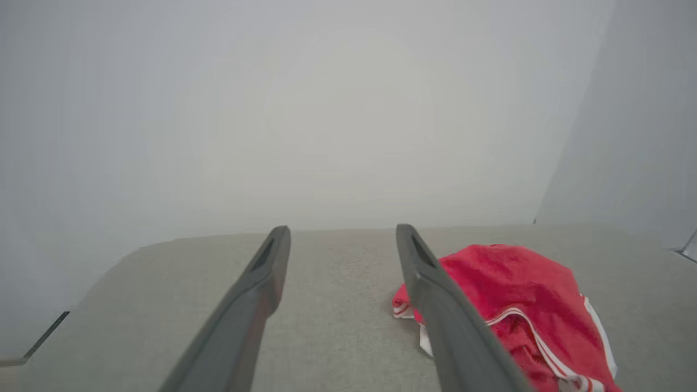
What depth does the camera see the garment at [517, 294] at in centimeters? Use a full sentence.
The distance between the camera and the garment at [517, 294] comes out to 25.3 centimetres.
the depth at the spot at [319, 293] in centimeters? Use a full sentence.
The camera sees the spot at [319, 293] at a depth of 33.0 centimetres.
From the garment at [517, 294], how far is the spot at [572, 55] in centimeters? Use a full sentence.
The straight-line distance between the garment at [517, 294] and the spot at [572, 55] is 62.6 centimetres.
